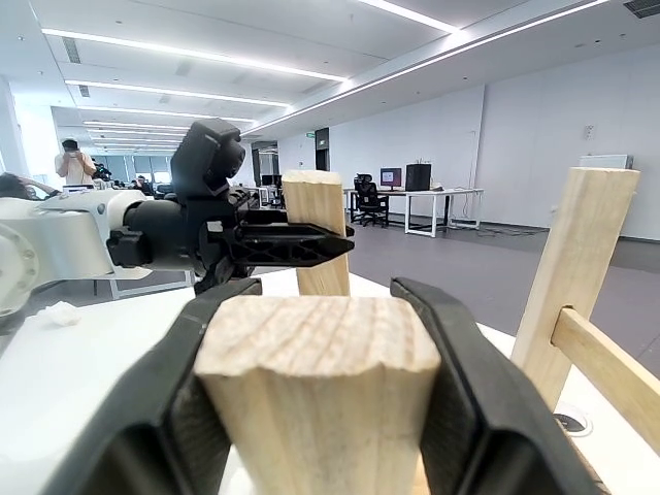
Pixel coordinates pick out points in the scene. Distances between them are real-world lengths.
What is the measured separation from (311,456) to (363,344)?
0.028 metres

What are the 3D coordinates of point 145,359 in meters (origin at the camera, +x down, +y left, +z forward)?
(0.018, 0.036, 0.062)

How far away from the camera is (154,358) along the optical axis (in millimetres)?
62

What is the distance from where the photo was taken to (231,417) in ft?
0.213

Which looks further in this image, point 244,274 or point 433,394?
point 244,274

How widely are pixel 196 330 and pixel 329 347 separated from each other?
0.029 metres

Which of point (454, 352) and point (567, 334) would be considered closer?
point (454, 352)

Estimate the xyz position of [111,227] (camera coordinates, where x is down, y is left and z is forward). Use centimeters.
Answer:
(-2.5, 14.3, 20.7)

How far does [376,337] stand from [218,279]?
14.9 cm

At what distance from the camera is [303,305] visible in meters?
0.075

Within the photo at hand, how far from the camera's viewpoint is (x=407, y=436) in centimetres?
6.7

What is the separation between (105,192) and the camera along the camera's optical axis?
0.211 meters

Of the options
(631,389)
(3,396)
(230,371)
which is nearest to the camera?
(230,371)

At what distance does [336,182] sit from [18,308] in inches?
9.35

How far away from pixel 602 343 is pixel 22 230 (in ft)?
1.213

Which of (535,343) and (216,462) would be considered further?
(535,343)

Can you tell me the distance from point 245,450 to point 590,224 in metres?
0.219

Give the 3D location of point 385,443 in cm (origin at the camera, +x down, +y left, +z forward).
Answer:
(3.8, -1.2, 6.7)

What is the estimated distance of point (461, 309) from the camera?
0.072 m

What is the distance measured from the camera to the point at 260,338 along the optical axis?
66 mm

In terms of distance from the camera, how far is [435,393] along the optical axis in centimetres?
6.2

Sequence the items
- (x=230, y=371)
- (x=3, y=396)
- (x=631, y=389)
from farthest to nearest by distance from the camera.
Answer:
(x=3, y=396) > (x=631, y=389) > (x=230, y=371)

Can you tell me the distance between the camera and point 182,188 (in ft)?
0.633
